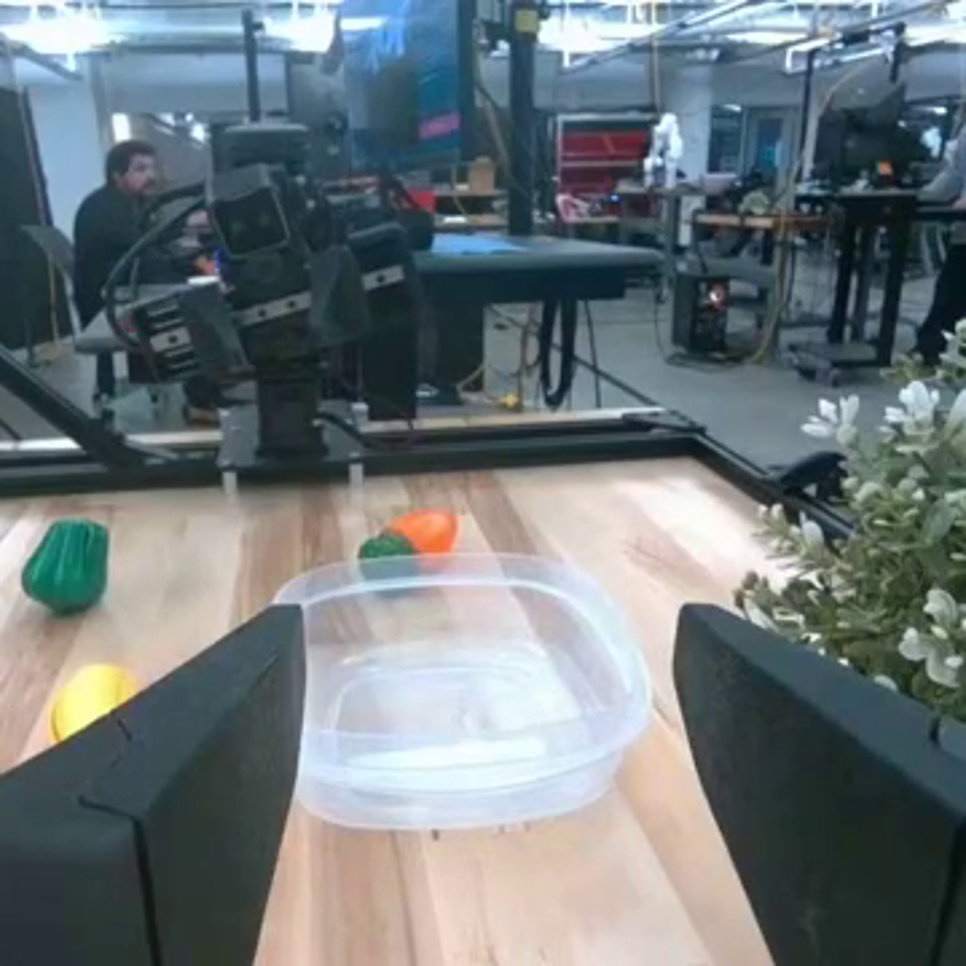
Tell me how wide the green toy vegetable at (65, 575) is.
Answer: approximately 4.6 centimeters
Range to the green toy vegetable at (65, 575)?
Answer: approximately 51.7 centimeters
